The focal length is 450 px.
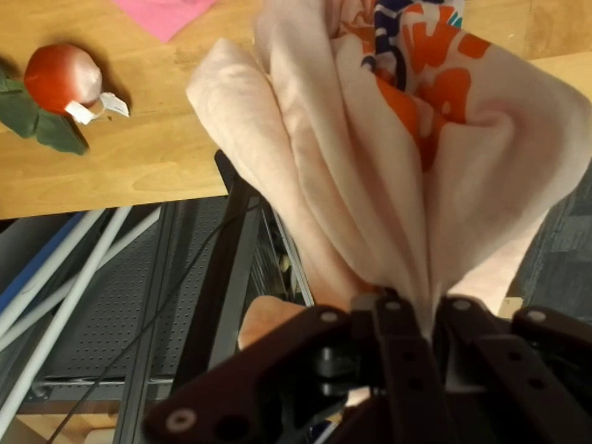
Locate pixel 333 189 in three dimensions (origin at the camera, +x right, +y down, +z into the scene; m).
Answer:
(0.013, -0.011, 0.154)

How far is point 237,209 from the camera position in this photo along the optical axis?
0.57 m

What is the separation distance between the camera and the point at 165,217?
1473mm

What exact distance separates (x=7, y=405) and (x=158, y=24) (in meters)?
1.04

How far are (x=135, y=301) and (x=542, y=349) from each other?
1.32m

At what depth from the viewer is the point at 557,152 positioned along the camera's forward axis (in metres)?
0.14

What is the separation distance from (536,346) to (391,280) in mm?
45

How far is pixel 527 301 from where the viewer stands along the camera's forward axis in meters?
2.28

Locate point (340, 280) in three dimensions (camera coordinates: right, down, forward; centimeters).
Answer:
(1.5, 2.0, 15.3)

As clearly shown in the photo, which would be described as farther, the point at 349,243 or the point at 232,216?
the point at 232,216

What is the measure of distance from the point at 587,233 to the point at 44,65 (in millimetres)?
2105

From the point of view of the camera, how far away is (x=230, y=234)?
1.777ft

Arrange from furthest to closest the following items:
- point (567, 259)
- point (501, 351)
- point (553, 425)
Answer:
point (567, 259)
point (501, 351)
point (553, 425)

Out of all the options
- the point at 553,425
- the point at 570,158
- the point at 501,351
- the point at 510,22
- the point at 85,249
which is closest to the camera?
the point at 553,425

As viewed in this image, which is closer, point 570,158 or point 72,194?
point 570,158

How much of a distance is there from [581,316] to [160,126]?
98.11 inches

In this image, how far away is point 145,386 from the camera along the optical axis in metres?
1.07

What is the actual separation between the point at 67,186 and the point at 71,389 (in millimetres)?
657

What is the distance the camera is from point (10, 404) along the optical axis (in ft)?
3.66

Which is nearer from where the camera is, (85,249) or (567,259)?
(85,249)

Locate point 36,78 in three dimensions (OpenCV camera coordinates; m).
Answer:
(-0.277, -0.154, 0.502)

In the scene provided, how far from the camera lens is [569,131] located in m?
0.14

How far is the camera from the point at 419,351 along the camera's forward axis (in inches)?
3.85
